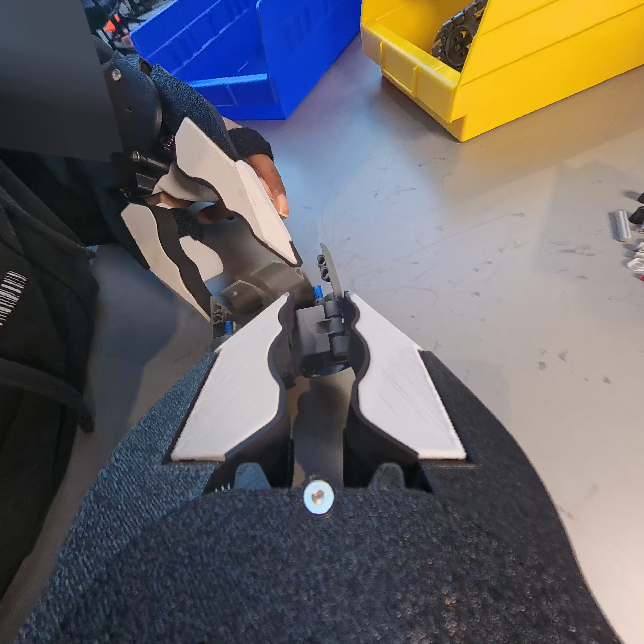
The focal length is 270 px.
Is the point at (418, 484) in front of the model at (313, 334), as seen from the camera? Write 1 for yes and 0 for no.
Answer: 1
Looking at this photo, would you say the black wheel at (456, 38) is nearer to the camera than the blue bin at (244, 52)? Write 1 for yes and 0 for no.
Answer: 1
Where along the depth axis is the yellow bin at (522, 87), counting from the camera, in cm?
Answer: 21.8 centimeters.
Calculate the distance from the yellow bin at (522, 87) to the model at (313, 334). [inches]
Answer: 10.6 inches.
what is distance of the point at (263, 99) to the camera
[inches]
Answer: 12.7 inches.
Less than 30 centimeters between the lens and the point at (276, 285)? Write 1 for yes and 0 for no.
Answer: 1
